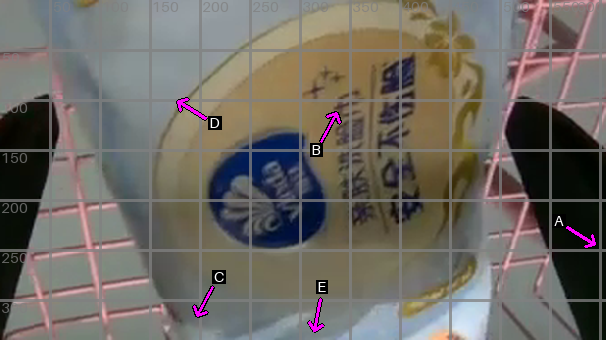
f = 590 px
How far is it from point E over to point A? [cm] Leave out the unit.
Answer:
5.0
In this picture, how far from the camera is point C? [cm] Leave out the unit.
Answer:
10.9
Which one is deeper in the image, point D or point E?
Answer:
point E
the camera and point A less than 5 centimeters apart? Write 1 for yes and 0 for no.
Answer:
0
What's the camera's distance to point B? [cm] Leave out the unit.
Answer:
8.8
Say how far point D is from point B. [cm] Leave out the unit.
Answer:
2.3
